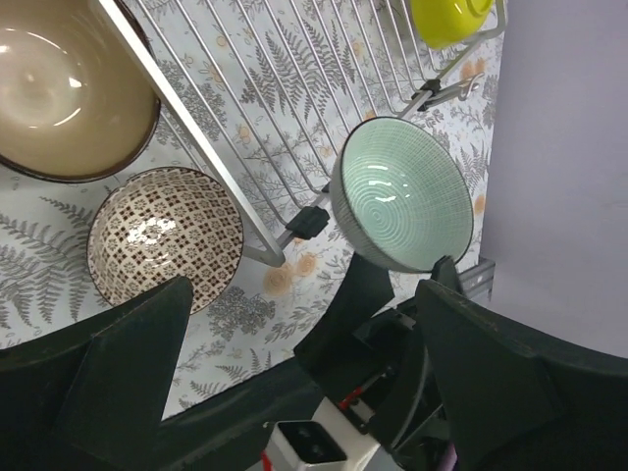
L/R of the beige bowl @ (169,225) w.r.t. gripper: left
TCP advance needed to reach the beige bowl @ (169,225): 0.136 m
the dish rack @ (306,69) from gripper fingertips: 0.316 m
